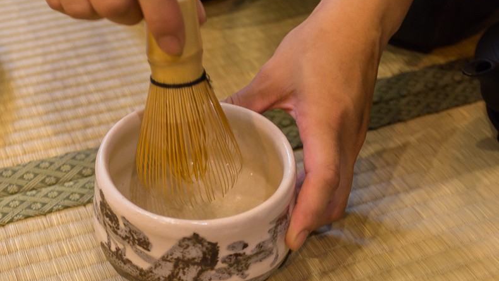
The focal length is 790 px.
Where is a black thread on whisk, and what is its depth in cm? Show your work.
Position in the image: (183, 84)
Endpoints: (152, 83), (210, 80)
Size in the image = sqrt((210 - 152)^2 + (83 - 80)^2) = 58 px
Physical size ≈ 3.2 cm
Depth = focal length * physical size / size in the image = 790 * 3.2 / 58 = 43.6 cm
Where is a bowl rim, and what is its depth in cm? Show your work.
Position in the image: (250, 212)
Endpoints: (95, 174), (296, 171)
Size in the image = sqrt((296 - 95)^2 + (174 - 171)^2) = 201 px
Physical size ≈ 11.0 cm
Depth = focal length * physical size / size in the image = 790 * 11.0 / 201 = 43.2 cm
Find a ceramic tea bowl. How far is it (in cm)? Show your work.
Position in the image: (198, 240)
Endpoints: (97, 233), (293, 200)
Size in the image = sqrt((293 - 97)^2 + (233 - 200)^2) = 199 px
Physical size ≈ 10.7 cm
Depth = focal length * physical size / size in the image = 790 * 10.7 / 199 = 42.5 cm
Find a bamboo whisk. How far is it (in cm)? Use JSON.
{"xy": [185, 123], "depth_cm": 44.5}
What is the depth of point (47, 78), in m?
0.660
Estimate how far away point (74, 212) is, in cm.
53.2
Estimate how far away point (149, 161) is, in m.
0.458
